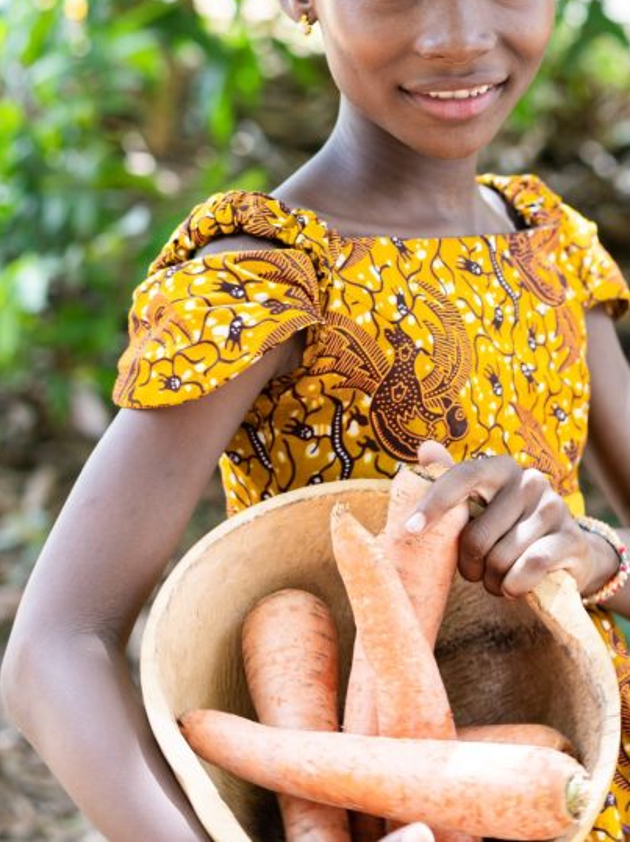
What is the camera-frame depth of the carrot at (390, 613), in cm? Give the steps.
Opposite edges: (350, 513), (370, 735)
Physical span across the view ~ 14.0 cm
Span in the image = sqrt((370 - 350)**2 + (735 - 513)**2) = 223 px
Focal length ~ 1720 px
Depth = focal length * physical span / span in the image = 1720 * 14.0 / 223 = 108.0 cm
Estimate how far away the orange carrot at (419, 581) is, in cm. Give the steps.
Opposite edges: (427, 466), (368, 735)
Physical span across the view ~ 17.9 cm
Span in the image = sqrt((427 - 368)**2 + (735 - 466)**2) = 275 px
Depth = focal length * physical span / span in the image = 1720 * 17.9 / 275 = 112.0 cm
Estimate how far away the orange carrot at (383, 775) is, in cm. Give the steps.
Opposite edges: (197, 752), (588, 796)
Physical span across the view ~ 23.8 cm
Span in the image = sqrt((588 - 197)**2 + (796 - 752)**2) = 393 px
Depth = focal length * physical span / span in the image = 1720 * 23.8 / 393 = 104.2 cm
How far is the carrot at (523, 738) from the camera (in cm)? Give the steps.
Opposite edges: (459, 728), (573, 744)
Physical span across the view ~ 7.4 cm
Span in the image = sqrt((573 - 459)**2 + (744 - 728)**2) = 115 px
Depth = focal length * physical span / span in the image = 1720 * 7.4 / 115 = 110.7 cm
